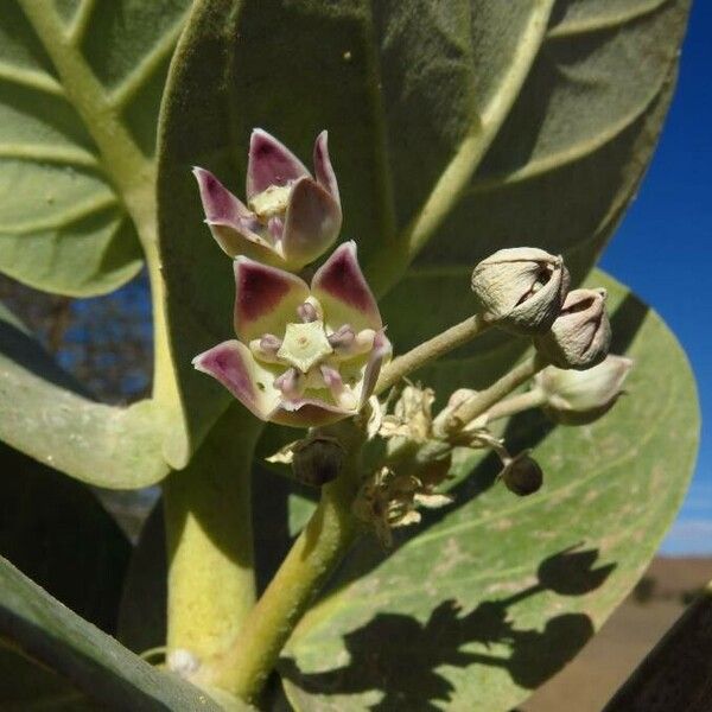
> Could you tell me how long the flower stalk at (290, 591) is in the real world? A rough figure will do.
roughly 4cm
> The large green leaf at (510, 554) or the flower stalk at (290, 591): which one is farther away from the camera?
the large green leaf
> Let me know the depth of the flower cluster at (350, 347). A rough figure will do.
roughly 24cm
